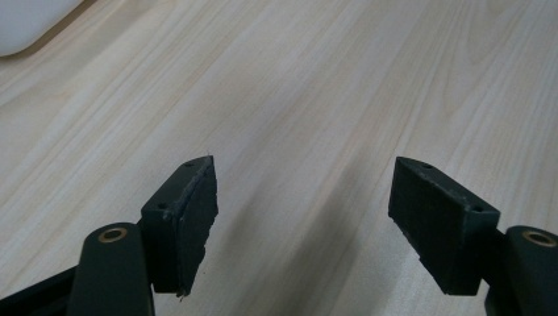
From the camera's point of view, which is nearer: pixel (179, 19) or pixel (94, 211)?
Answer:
The closer one is pixel (94, 211).
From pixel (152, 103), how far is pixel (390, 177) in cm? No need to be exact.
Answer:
Around 12 centimeters, point to point.
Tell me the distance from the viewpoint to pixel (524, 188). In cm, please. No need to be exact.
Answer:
The camera is 13 centimeters from pixel (524, 188).
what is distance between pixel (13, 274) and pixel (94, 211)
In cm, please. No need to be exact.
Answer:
roughly 4 centimeters
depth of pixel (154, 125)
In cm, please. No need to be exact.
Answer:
Depth: 14 centimeters.
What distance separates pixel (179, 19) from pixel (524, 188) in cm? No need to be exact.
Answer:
Around 20 centimeters.
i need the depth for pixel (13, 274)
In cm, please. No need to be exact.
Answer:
It's 12 centimeters away.
